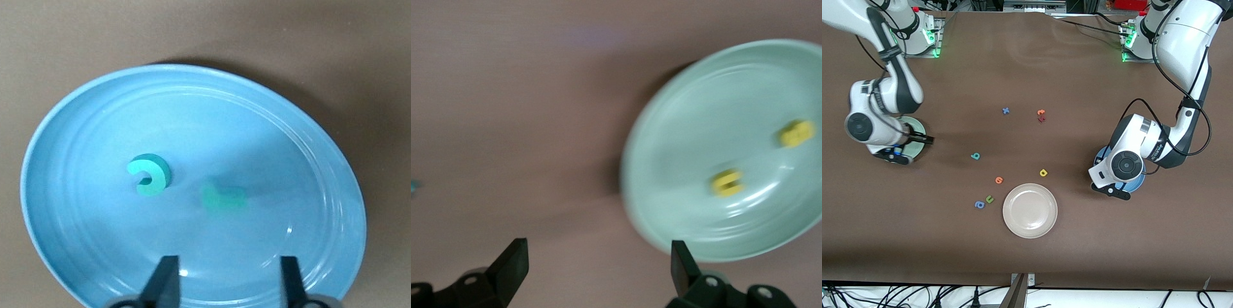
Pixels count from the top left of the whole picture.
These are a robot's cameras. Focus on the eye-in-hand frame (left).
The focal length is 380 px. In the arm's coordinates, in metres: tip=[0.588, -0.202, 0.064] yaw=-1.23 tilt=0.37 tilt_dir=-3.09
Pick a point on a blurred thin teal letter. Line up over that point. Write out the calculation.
Blurred thin teal letter: at (222, 199)
Where the gripper would land: (245, 194)
Gap right in the image ≈ -0.014 m
Gap up in the image ≈ -0.004 m
Image right, in the arm's axes = (cos(yaw), sin(yaw)) = (cos(-1.23), sin(-1.23)) = (0.334, -0.942)
Image up, in the arm's axes = (-sin(yaw), cos(yaw)) = (0.942, 0.334)
Move = gap right × image right + gap up × image up = -0.014 × (0.334, -0.942) + (-0.004) × (0.942, 0.334) = (-0.008, 0.012) m
Goal = tip + move = (0.588, -0.202) + (-0.008, 0.012) = (0.580, -0.190) m
Distance to move = √((-0.008)² + 0.012²) = 0.014 m
Lined up before the move (within 0.02 m)? 0.014 < 0.02, so yes
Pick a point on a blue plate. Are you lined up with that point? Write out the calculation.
Blue plate: at (66, 149)
Where the gripper would land: (245, 194)
Gap right in the image ≈ -0.100 m
Gap up in the image ≈ 0.030 m
Image right, in the arm's axes = (cos(yaw), sin(yaw)) = (cos(-1.23), sin(-1.23)) = (0.334, -0.942)
Image up, in the arm's axes = (-sin(yaw), cos(yaw)) = (0.942, 0.334)
Move = gap right × image right + gap up × image up = -0.100 × (0.334, -0.942) + 0.030 × (0.942, 0.334) = (-0.005, 0.104) m
Goal = tip + move = (0.588, -0.202) + (-0.005, 0.104) = (0.583, -0.098) m
Distance to move = √((-0.005)² + 0.104²) = 0.104 m
Lined up (within 0.02 m)? 0.104 ≥ 0.02, so no
